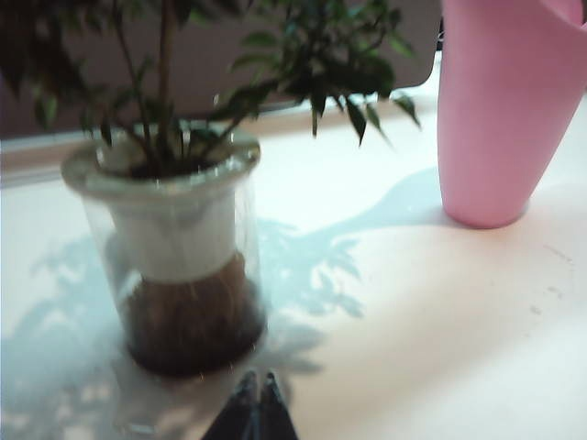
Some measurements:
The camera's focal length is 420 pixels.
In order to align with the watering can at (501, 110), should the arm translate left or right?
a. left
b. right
b. right
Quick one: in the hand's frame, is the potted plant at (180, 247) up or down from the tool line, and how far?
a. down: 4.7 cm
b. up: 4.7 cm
a. down: 4.7 cm
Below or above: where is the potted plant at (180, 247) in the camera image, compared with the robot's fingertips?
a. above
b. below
a. above
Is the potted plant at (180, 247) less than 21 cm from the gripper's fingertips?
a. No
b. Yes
b. Yes
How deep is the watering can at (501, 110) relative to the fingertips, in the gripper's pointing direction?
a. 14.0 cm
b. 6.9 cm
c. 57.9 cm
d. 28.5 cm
d. 28.5 cm
